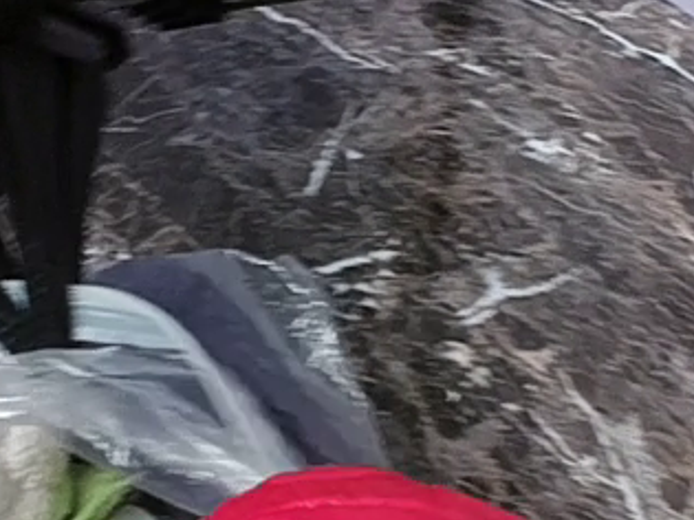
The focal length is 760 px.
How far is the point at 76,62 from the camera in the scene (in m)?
0.190

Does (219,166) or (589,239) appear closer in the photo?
(589,239)

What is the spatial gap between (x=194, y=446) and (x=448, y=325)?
170 mm

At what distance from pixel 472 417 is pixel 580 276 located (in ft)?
0.331

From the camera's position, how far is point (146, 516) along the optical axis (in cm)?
26.9

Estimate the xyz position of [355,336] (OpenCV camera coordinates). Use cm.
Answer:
(0.4, 3.3, 33.2)

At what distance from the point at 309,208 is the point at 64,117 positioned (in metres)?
0.211

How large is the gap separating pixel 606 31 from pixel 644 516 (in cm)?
38.7

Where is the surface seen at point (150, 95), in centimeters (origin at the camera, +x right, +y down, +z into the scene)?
(-12.5, -10.4, 46.2)

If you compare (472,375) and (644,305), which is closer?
(472,375)

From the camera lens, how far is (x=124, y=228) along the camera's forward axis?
378mm

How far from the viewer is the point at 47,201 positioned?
175mm

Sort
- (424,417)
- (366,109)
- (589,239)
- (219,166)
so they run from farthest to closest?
(366,109)
(219,166)
(589,239)
(424,417)

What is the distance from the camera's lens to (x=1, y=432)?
0.215m

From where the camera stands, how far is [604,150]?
42.6cm

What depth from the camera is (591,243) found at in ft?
1.222

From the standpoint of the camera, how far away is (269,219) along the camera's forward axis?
384mm

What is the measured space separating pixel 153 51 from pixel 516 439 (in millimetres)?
361

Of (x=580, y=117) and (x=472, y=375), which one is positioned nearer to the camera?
(x=472, y=375)

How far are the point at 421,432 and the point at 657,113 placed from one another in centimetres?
28.5

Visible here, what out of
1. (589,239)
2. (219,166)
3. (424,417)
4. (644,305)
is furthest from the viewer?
(219,166)

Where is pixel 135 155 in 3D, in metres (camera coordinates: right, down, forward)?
(-0.121, -0.060, 0.420)

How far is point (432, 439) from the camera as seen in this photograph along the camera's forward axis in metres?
0.296
